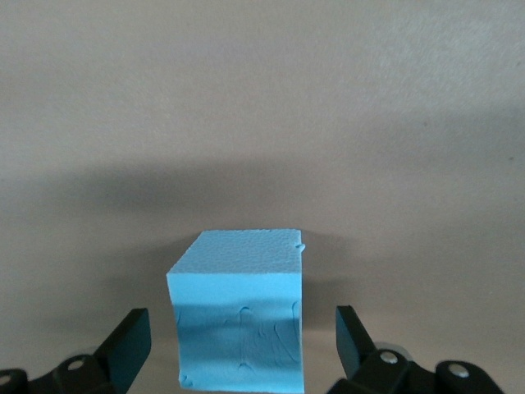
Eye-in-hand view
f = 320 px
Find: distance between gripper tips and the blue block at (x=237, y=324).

1.4 inches.

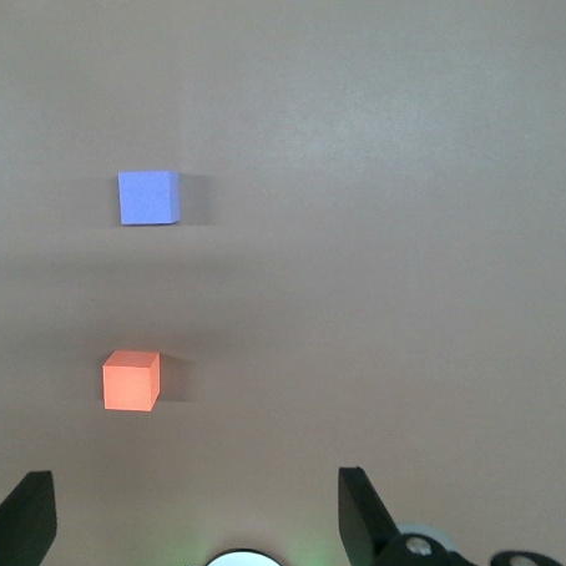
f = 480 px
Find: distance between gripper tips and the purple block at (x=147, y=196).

17.4 inches.

